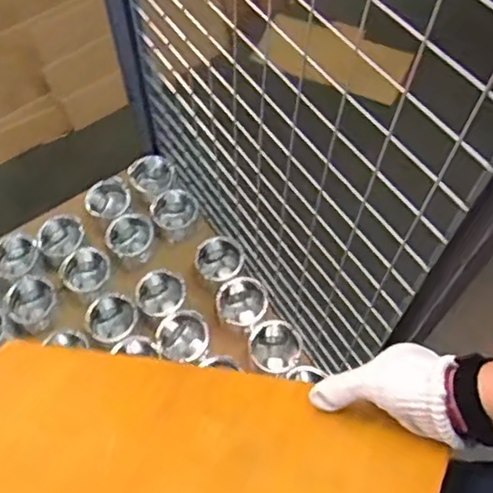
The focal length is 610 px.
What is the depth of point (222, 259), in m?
1.15
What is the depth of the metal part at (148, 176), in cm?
128.9
